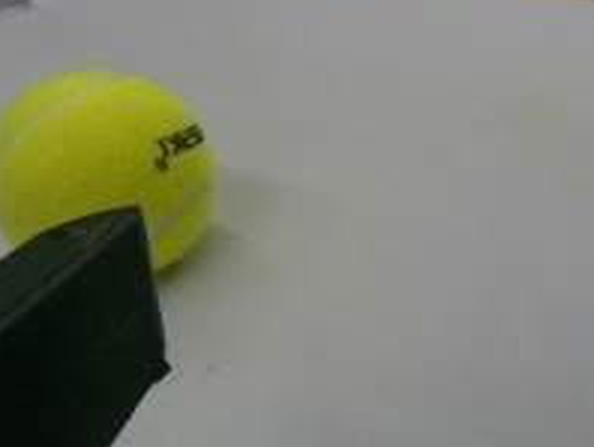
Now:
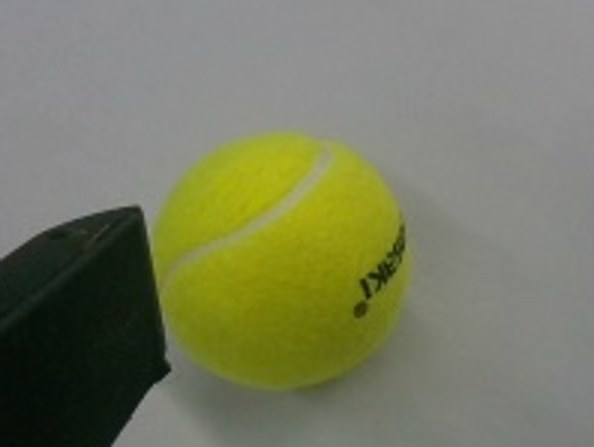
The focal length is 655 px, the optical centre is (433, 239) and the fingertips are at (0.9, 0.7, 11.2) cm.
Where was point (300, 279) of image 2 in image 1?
[102, 134]
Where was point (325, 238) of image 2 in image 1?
[121, 105]
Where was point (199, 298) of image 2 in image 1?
[18, 165]
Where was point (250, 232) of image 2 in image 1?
[57, 108]
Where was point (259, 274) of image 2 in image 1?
[66, 132]
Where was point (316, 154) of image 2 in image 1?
[108, 72]
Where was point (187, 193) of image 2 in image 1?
[5, 113]
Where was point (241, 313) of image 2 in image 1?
[53, 165]
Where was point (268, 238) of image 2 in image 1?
[73, 106]
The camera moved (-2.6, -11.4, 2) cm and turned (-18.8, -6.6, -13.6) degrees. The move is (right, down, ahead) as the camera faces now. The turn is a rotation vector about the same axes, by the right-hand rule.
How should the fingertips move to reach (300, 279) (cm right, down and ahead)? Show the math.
In image 1: (102, 134)
Lens distortion: small
Without the rotation = (102, 134) rotated by (18.8, 6.6, 13.6) degrees = (218, -171)
Shift in y = -171 - 279 = -450 px
Pixels from centre = -171 - 239 = -410 px
Depth = (focal length * move down - pixels from centre * move ahead) / shift = (655 * (-11.4) - (-410) * 2) / (-450) = (-7467 - (-820)) / (-450) = -6647 / (-450) = 14.8 cm
Right of the camera = (x - centre x) * depth / focal length = (300 - 433) * 14.8 / 655 = -3.0 cm
Down from the camera = (y - centre y) * depth / focal length = (279 - 239) * 14.8 / 655 = 0.9 cm
Offset = (right, down, depth) - fingertips = (-3.0, 0.9, 14.8) - (0.9, 0.7, 11.2) = (-3.9, 0.2, 3.6) cm
Would the fingertips close on that exact spot? no
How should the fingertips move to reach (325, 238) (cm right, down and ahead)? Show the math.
In image 1: (121, 105)
Lens distortion: small
Without the rotation = (121, 105) rotated by (18.8, 6.6, 13.6) degrees = (241, -203)
Shift in y = -203 - 238 = -441 px
Pixels from centre = -203 - 239 = -442 px
Depth = (focal length * move down - pixels from centre * move ahead) / shift = (655 * (-11.4) - (-442) * 2) / (-441) = (-7467 - (-884)) / (-441) = -6583 / (-441) = 14.9 cm
Right of the camera = (x - centre x) * depth / focal length = (325 - 433) * 14.9 / 655 = -2.5 cm
Down from the camera = (y - centre y) * depth / focal length = (238 - 239) * 14.9 / 655 = 0.0 cm
Offset = (right, down, depth) - fingertips = (-2.5, 0.0, 14.9) - (0.9, 0.7, 11.2) = (-3.4, -0.7, 3.7) cm
Would the fingertips close on that exact spot? no
